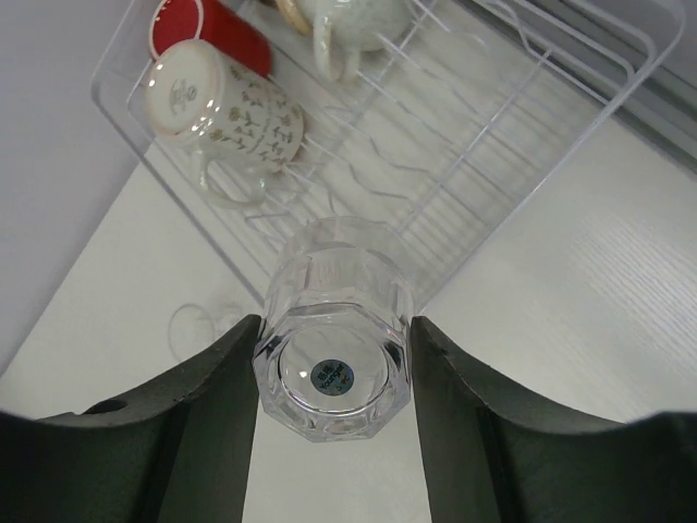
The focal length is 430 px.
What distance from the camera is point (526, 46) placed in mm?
350

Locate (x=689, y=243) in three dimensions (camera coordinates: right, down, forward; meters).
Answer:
(0.250, -0.016, 0.308)

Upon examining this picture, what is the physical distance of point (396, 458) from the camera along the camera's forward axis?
402 mm

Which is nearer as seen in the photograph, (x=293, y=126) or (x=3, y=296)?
(x=293, y=126)

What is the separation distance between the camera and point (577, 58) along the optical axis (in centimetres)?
33.7

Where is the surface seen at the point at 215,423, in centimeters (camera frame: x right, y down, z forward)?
(-2.8, 3.3, 8.8)

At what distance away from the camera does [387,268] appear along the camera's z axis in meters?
0.149

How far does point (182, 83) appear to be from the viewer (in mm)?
335

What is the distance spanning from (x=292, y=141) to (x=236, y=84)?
0.283 ft

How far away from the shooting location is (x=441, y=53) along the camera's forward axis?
38.8 cm

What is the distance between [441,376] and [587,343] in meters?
0.291

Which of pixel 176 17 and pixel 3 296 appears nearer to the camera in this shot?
pixel 176 17

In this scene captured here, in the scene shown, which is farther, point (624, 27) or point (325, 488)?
point (325, 488)

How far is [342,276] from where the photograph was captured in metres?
0.138

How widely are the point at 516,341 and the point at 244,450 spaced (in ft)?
0.978

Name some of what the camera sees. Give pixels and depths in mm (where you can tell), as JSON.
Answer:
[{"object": "pale flowered mug", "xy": [231, 113], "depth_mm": 336}, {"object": "clear glass tumbler", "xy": [334, 327]}]

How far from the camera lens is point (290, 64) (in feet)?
1.497

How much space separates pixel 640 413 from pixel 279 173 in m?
0.391
